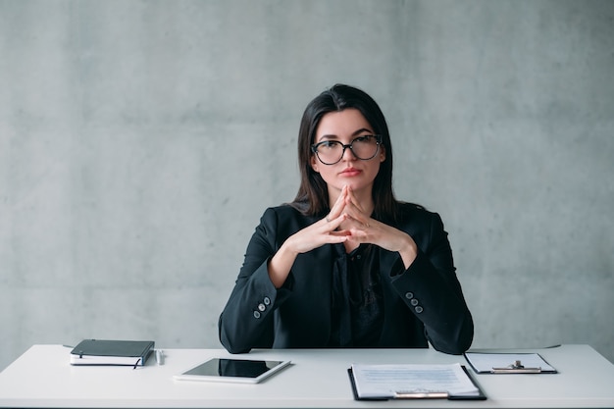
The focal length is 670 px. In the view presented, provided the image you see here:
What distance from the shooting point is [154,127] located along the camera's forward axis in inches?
152

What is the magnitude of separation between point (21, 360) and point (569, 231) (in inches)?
119

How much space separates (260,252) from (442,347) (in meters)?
0.72

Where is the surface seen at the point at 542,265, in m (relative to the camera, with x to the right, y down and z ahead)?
(1.36, 0.35, 3.89)

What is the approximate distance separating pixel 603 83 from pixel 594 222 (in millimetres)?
790

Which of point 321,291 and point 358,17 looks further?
point 358,17

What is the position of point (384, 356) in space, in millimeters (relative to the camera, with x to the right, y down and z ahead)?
(242, 471, 2088)

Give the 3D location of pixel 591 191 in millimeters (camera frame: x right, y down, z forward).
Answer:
(1635, -73, 3863)

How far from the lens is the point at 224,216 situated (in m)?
3.90

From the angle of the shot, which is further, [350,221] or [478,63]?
[478,63]

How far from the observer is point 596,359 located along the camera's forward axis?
2045 millimetres

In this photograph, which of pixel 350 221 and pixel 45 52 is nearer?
pixel 350 221

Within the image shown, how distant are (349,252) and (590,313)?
2.17 meters

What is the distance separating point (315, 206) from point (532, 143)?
188cm

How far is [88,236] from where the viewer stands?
3.91 meters

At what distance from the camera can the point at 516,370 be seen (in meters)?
1.90

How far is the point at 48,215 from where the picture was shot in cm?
391

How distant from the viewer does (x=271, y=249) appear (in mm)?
2434

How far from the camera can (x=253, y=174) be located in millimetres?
3877

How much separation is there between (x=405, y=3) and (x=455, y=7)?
0.93 ft

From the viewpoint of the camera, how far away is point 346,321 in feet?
7.66
